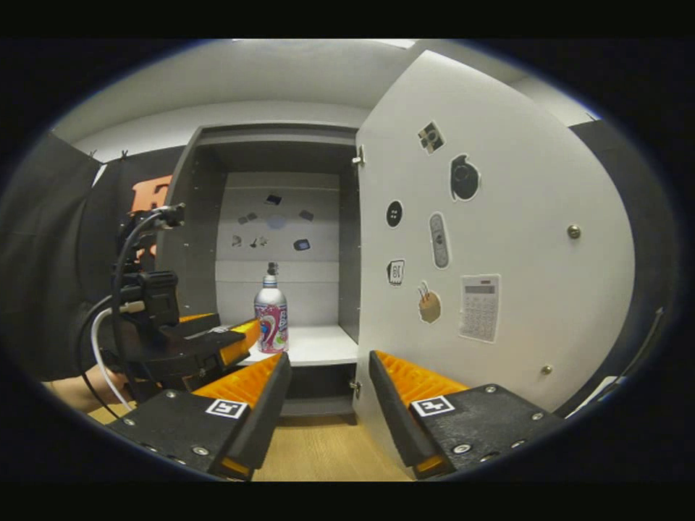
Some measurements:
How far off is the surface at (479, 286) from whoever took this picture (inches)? Roughly 6 inches.
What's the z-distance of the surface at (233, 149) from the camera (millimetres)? Around 453 millimetres.
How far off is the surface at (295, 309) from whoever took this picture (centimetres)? Somewhere near 68 centimetres.
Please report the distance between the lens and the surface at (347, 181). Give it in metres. 0.61 metres or so.
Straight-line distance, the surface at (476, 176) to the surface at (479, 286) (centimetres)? It's about 10 centimetres.
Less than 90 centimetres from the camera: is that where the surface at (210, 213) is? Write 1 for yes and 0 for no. 1
